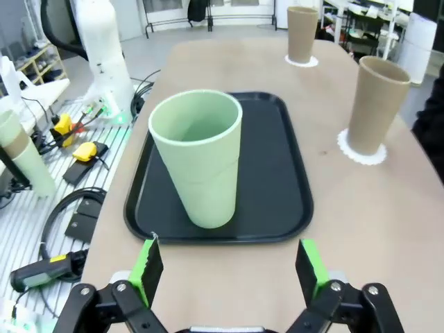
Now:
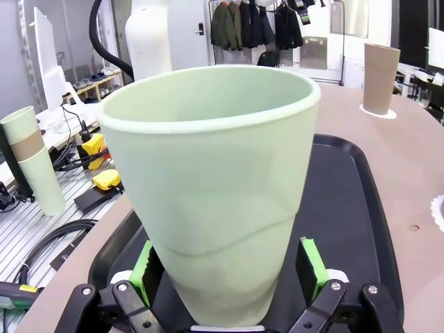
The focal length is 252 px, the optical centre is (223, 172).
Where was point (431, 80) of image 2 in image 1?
[365, 13]
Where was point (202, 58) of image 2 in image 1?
[133, 9]
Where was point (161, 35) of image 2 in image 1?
[110, 20]
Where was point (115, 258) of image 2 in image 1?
[134, 205]
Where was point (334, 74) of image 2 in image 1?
[267, 9]
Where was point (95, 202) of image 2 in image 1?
[81, 174]
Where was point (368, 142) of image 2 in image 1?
[291, 91]
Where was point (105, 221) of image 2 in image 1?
[115, 184]
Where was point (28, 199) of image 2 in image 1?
[27, 188]
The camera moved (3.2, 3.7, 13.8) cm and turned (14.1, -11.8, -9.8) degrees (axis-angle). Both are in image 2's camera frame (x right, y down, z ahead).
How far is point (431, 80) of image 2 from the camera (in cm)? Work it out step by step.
Match in image 1: (365, 13)
Lens distortion: too large to triangulate
Depth by eye ≈ 183.9 cm
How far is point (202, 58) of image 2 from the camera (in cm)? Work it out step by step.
Match in image 1: (133, 9)
Lens distortion: too large to triangulate
Depth by eye ≈ 376.4 cm
